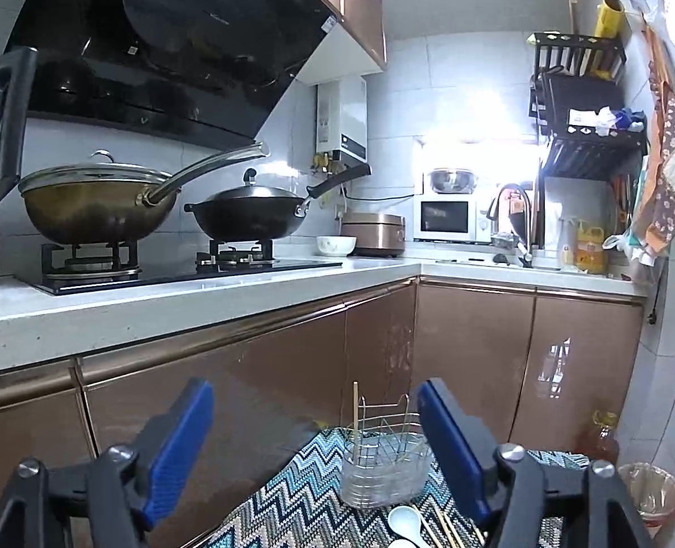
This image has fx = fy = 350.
Pixel <440, 509> lies at roughly 0.438m from the camera.
The photo places pixel <65, 289> at a depth of 0.315m.
Looking through the camera, pixel <416, 188> is about 1.821m away.
The depth of pixel <463, 477> is 0.077m.
The photo places pixel <50, 365> at a depth of 0.225m.
The camera sees pixel <457, 387> at a depth of 1.226m.
The photo places pixel <145, 388> at a depth of 0.324m.
The segment joining pixel <145, 388> and pixel <457, 387> has a length of 1.168m.
